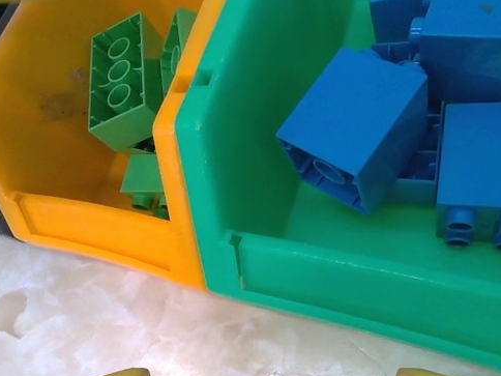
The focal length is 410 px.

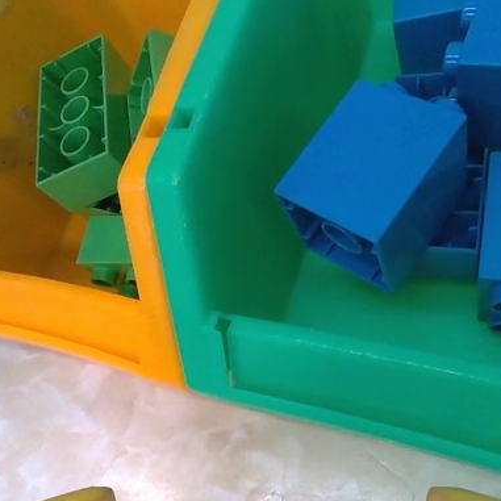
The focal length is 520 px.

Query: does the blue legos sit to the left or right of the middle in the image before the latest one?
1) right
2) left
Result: 1
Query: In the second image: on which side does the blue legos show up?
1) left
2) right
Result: 2
